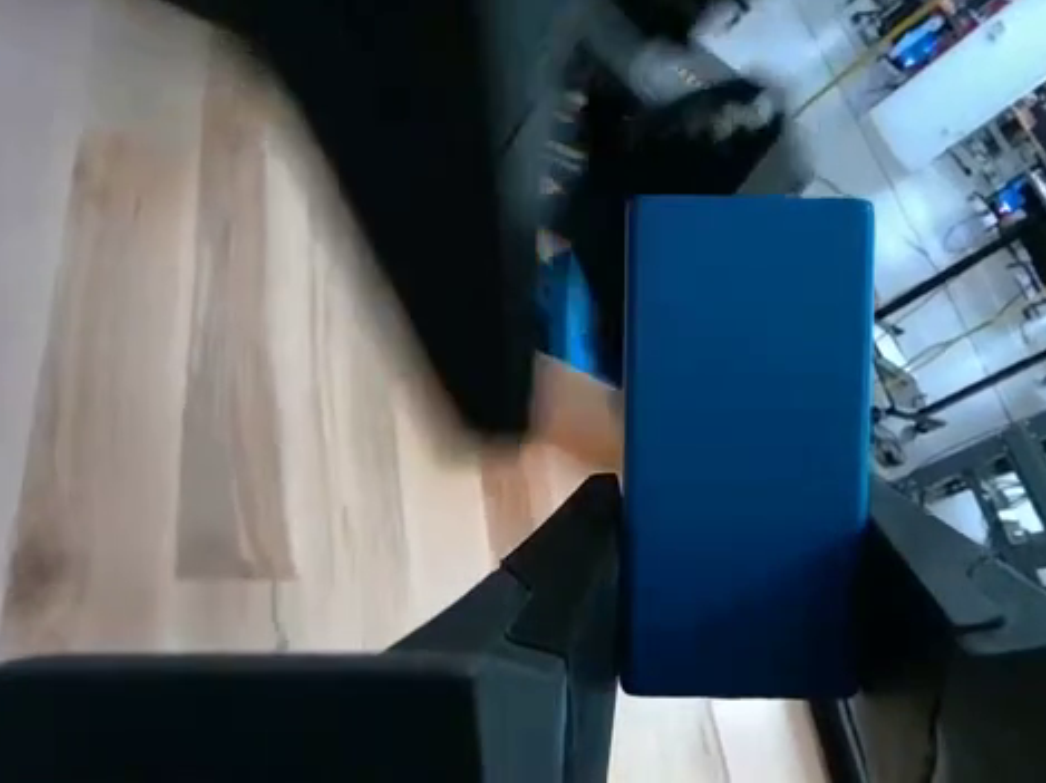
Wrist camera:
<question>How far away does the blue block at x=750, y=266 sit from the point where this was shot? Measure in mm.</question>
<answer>Maybe 85 mm.</answer>
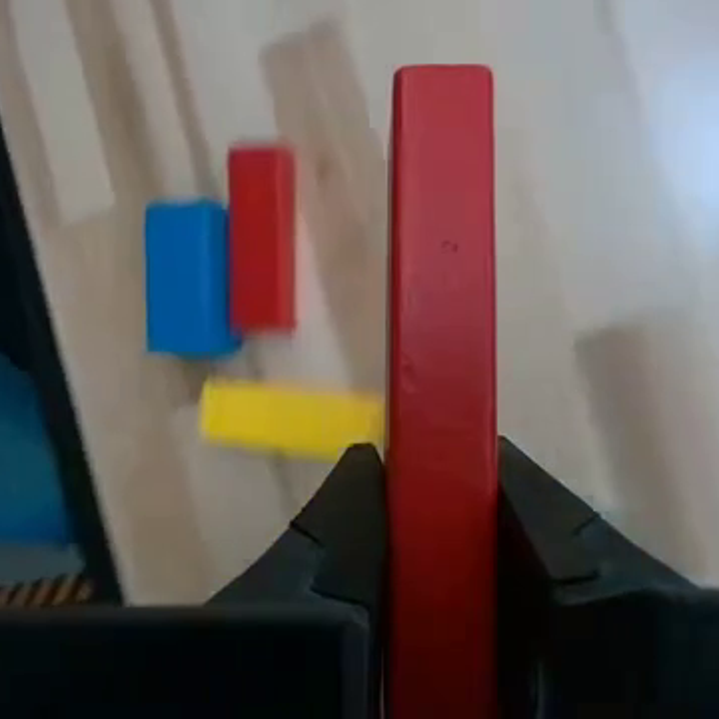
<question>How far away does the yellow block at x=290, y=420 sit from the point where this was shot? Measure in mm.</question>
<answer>Maybe 265 mm.</answer>
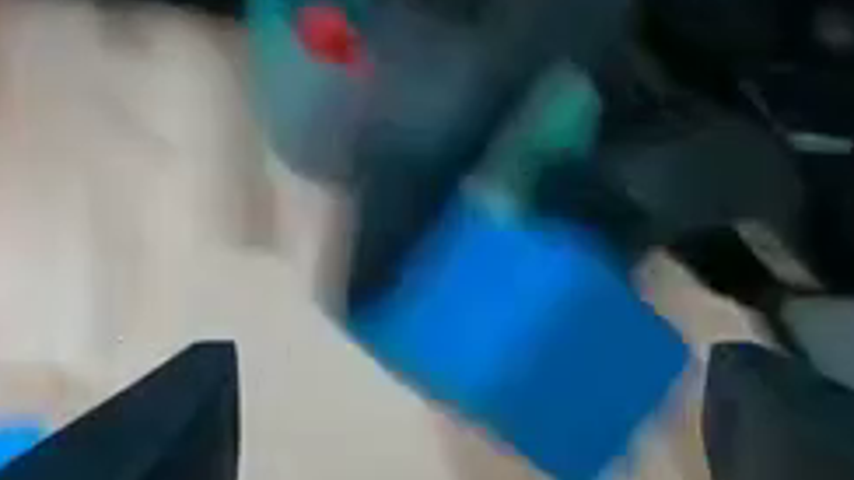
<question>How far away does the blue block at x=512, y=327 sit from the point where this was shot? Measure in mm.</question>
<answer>Maybe 171 mm.</answer>
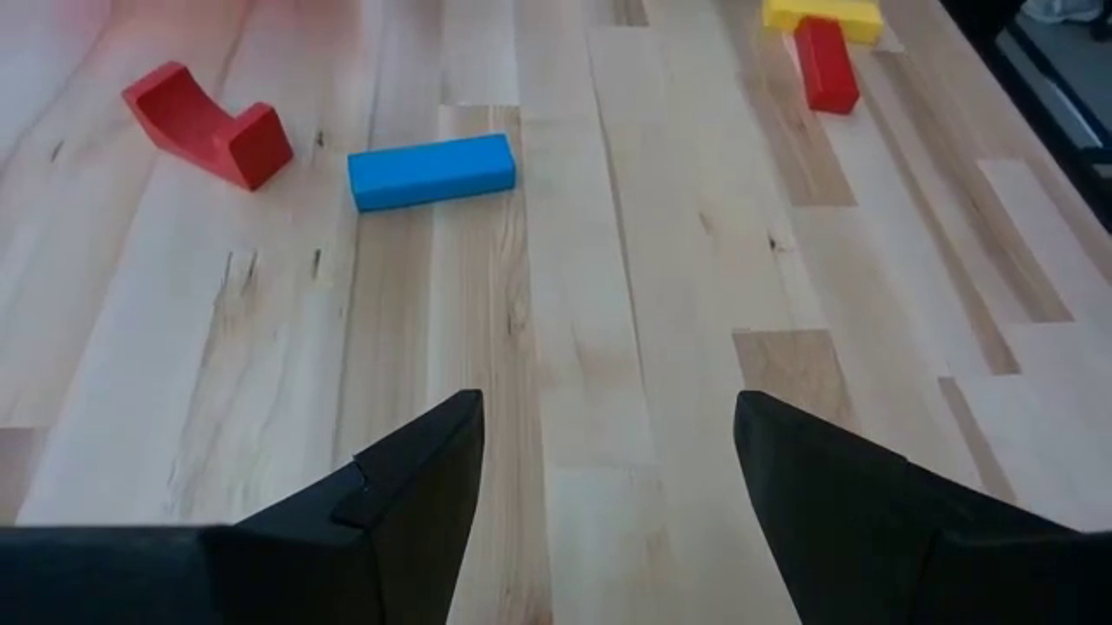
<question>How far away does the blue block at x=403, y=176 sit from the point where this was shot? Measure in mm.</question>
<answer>Maybe 258 mm.</answer>
